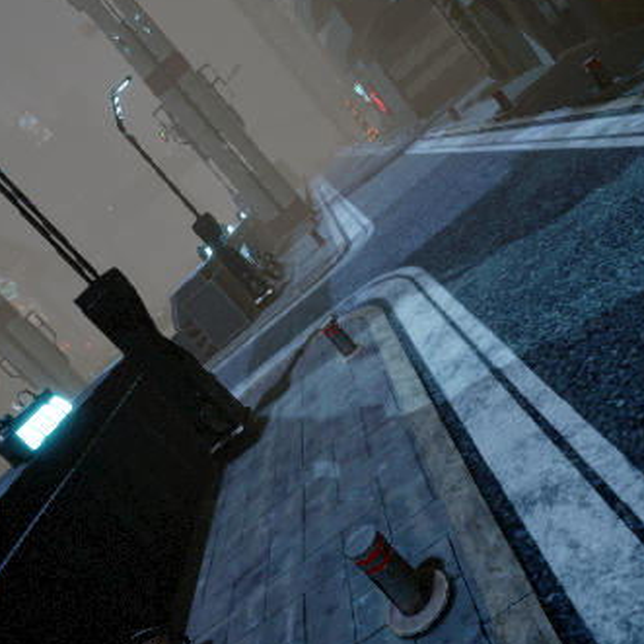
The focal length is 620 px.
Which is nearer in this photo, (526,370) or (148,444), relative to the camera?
(526,370)

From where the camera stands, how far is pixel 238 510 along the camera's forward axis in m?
7.00

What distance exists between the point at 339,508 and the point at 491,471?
1549 mm

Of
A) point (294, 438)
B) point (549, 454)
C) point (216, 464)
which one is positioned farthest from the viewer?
point (216, 464)

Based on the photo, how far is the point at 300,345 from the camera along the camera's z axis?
11.3 metres

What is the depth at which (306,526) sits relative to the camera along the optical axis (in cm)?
562

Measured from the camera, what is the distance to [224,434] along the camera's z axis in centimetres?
843

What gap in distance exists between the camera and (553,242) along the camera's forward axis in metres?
7.01

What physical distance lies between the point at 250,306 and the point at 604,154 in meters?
11.3

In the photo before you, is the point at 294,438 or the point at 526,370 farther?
the point at 294,438

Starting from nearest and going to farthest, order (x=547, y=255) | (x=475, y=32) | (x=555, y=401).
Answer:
(x=555, y=401)
(x=547, y=255)
(x=475, y=32)

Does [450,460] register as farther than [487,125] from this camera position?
No

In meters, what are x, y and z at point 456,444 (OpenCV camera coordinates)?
(1.07, 0.99, 5.06)

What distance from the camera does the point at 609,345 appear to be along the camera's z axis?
4.70 m

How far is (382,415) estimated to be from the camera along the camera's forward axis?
642cm

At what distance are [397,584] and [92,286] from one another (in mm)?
5797

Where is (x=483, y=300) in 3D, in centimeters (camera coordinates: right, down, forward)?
(179, -23, 704)

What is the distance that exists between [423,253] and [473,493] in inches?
257

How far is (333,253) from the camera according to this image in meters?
16.7

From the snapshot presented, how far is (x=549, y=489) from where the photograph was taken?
12.8 feet

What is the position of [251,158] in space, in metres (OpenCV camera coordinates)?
(-3.51, -8.05, 30.82)

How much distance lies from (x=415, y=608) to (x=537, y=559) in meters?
0.76

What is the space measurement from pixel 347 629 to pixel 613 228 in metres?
4.52
